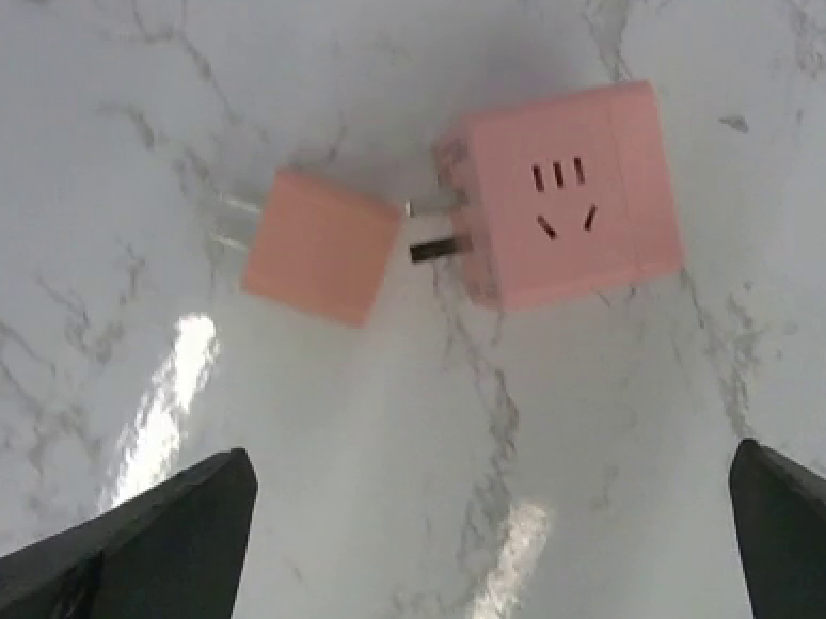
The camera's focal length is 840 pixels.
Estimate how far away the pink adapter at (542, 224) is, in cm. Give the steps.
Actual size ≈ 5.8 cm
Edges: (521, 105), (556, 300)
Apparent size = sqrt((556 - 521)^2 + (300 - 105)^2) = 198 px
Distance from the camera = focal length * actual size / apparent size = 840 * 5.8 / 198 = 24.6 cm
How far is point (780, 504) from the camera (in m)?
0.123
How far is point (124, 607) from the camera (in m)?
0.099
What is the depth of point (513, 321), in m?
0.308
